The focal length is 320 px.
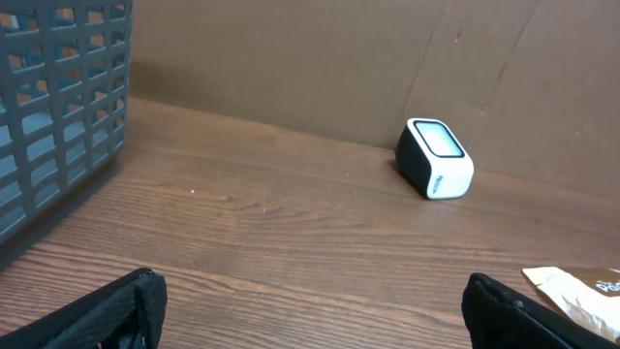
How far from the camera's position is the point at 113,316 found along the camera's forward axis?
7.4 centimetres

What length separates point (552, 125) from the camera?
1.955ft

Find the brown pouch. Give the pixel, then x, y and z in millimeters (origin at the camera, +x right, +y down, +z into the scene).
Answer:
(581, 290), at (294, 124, 338)

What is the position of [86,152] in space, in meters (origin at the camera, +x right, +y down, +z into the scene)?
(-0.216, -0.022, 0.300)

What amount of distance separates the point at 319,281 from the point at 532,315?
0.259 meters

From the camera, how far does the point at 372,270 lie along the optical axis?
1.113 ft

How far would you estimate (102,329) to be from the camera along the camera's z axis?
0.071 meters

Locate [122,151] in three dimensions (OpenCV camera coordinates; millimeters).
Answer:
(-263, -33, 437)

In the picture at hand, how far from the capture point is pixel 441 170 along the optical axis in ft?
1.554

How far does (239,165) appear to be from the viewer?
0.469 m

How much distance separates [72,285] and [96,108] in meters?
0.162

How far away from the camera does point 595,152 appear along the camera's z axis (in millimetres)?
618

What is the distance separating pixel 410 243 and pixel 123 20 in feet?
1.319

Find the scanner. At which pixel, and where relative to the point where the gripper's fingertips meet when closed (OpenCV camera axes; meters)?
[435, 158], offset (0.191, -0.060, 0.383)

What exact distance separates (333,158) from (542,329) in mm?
492

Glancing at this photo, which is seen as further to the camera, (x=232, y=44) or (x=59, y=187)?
(x=232, y=44)

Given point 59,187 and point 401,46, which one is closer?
point 59,187

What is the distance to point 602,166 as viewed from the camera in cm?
63.2

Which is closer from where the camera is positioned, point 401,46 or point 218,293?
point 218,293
